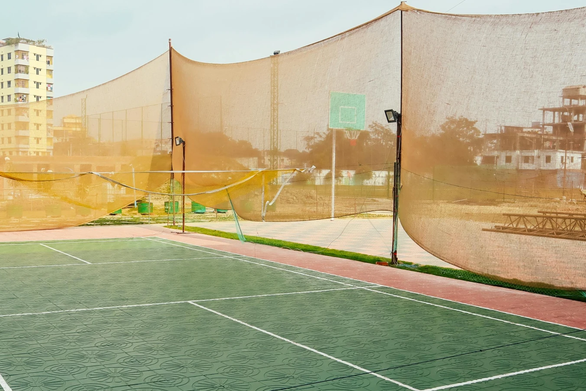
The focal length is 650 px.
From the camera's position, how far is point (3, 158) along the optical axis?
1481cm

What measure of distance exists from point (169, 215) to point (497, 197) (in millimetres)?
15845

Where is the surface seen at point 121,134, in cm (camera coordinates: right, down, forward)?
(-434, -155, 1609)

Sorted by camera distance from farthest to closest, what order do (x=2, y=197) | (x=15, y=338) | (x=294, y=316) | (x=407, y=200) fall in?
1. (x=2, y=197)
2. (x=407, y=200)
3. (x=294, y=316)
4. (x=15, y=338)

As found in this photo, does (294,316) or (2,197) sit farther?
(2,197)

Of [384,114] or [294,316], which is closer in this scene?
[294,316]

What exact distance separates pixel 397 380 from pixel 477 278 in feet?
18.8

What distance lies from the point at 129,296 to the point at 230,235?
9070 mm

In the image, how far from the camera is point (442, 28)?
9.62 m

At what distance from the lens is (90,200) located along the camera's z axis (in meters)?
15.5

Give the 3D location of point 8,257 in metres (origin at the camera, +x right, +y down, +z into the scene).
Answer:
(-5.63, 1.21, 12.24)

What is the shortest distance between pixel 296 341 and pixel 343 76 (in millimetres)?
5879

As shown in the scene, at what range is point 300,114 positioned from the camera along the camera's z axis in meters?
11.7

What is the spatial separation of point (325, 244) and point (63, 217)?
6805 millimetres

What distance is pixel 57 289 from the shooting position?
8.74 meters

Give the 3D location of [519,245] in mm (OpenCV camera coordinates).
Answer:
(2965, 676, 8877)

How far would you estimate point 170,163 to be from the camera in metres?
16.4

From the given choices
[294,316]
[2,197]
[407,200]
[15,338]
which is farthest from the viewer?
[2,197]

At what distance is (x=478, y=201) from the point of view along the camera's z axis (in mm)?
9027

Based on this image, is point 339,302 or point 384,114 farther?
point 384,114

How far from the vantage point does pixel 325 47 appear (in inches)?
441

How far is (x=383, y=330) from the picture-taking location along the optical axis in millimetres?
6855

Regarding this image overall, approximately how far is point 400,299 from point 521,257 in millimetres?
1712
